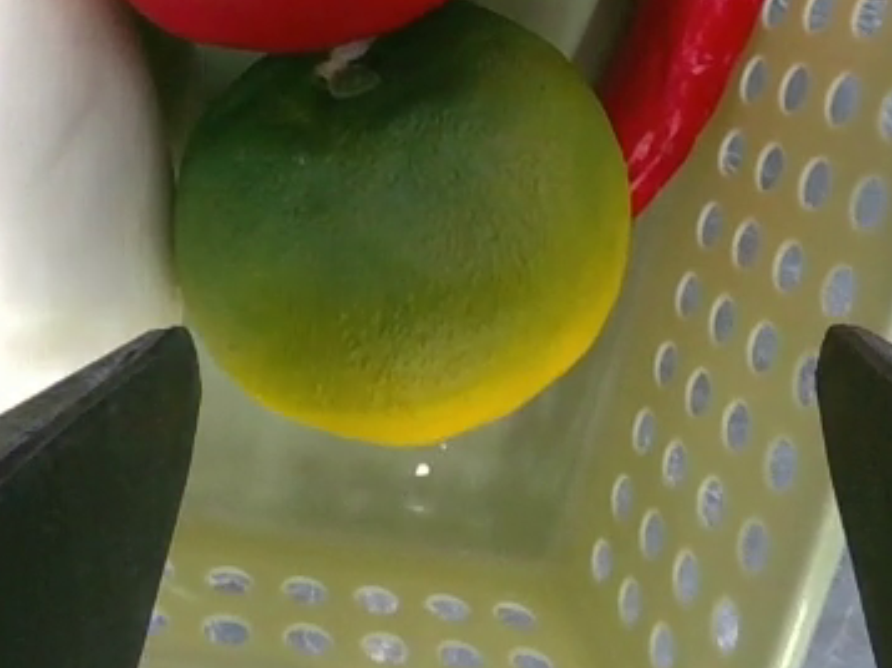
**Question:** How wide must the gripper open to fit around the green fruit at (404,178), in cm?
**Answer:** 7.0 cm.

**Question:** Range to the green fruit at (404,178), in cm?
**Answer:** 15.1 cm.

